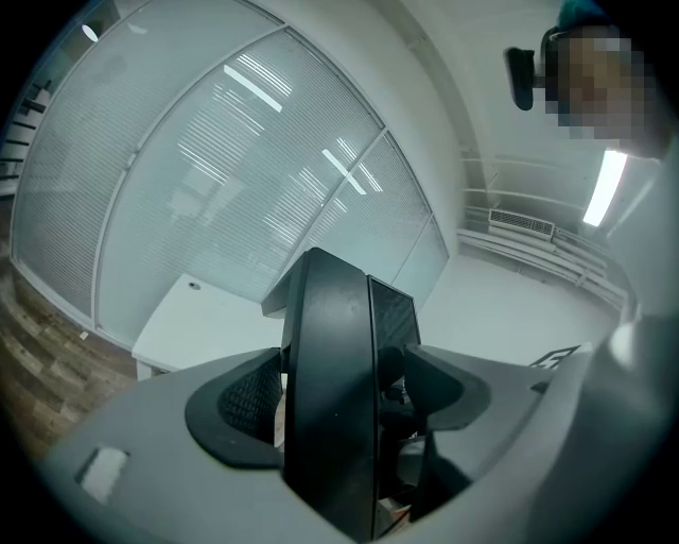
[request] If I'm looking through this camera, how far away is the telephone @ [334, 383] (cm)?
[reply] about 7.8 centimeters
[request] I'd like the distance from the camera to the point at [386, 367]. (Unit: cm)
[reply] about 10.0 centimeters
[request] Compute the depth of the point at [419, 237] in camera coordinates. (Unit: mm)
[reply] about 1779 millimeters
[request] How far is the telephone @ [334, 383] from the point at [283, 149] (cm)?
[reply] about 108.5 centimeters
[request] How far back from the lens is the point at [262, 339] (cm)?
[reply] about 75.7 centimeters
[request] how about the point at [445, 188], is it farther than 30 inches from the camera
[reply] yes
